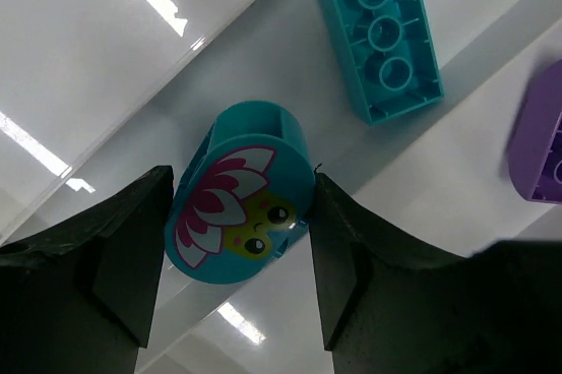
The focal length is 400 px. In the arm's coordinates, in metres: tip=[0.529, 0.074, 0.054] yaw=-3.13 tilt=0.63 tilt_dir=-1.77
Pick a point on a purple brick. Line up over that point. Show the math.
Purple brick: at (550, 134)
Going straight down, the gripper lands at: (238, 178)
Gap right in the picture ≈ 0.132 m
Gap up in the picture ≈ 0.011 m
Picture right, in the arm's axes = (cos(yaw), sin(yaw)) = (cos(-3.13), sin(-3.13)) = (-1.000, -0.012)
Picture up, in the arm's axes = (-sin(yaw), cos(yaw)) = (0.012, -1.000)
Move = gap right · picture right + gap up · picture up = 0.132 · (-1.000, -0.012) + 0.011 · (0.012, -1.000) = (-0.132, -0.013) m
Goal = tip + move = (0.529, 0.074) + (-0.132, -0.013) = (0.397, 0.061) m
Distance to move = √((-0.132)² + (-0.013)²) = 0.133 m
Lined up to begin with (within 0.02 m)? 0.133 ≥ 0.02, so no
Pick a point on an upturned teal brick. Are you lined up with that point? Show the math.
Upturned teal brick: at (387, 27)
Going straight down, the gripper lands at: (238, 178)
Gap right in the picture ≈ 0.058 m
Gap up in the picture ≈ 0.054 m
Picture right, in the arm's axes = (cos(yaw), sin(yaw)) = (cos(-3.13), sin(-3.13)) = (-1.000, -0.012)
Picture up, in the arm's axes = (-sin(yaw), cos(yaw)) = (0.012, -1.000)
Move = gap right · picture right + gap up · picture up = 0.058 · (-1.000, -0.012) + 0.054 · (0.012, -1.000) = (-0.057, -0.055) m
Goal = tip + move = (0.529, 0.074) + (-0.057, -0.055) = (0.472, 0.019) m
Distance to move = √((-0.057)² + (-0.055)²) = 0.079 m
Lined up (within 0.02 m)? 0.079 ≥ 0.02, so no
